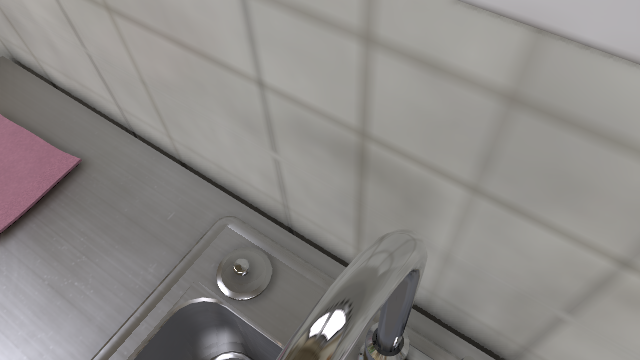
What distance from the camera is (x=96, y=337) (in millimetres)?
554

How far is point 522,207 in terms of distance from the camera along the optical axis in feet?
1.08

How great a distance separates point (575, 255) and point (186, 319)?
0.45 metres

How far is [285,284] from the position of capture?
22.71 inches

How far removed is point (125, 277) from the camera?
1.949 ft

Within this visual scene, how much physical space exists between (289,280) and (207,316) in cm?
12.0

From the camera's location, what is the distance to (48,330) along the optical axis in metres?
0.56

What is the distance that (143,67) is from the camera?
1.760 feet

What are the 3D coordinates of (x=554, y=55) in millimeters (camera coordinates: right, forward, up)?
(113, 234, 60)

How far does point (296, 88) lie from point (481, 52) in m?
0.17

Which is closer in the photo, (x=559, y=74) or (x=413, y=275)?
(x=559, y=74)

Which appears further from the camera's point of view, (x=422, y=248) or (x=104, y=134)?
(x=104, y=134)

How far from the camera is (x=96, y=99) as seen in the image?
72.7cm

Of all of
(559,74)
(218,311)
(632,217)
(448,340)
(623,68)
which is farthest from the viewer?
(218,311)

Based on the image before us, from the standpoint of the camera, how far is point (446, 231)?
1.341ft

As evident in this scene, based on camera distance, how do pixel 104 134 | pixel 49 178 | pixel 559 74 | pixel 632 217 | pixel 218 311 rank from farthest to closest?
pixel 104 134, pixel 49 178, pixel 218 311, pixel 632 217, pixel 559 74

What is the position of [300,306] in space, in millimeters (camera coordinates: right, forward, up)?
(-23, 561, -147)

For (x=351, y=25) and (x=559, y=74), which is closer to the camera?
(x=559, y=74)

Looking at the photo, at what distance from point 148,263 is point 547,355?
0.46 metres

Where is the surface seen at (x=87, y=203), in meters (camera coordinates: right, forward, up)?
(-0.316, 0.657, -0.032)

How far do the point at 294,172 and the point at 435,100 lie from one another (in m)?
0.23

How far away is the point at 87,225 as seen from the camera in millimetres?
638

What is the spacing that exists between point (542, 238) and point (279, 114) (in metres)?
0.24
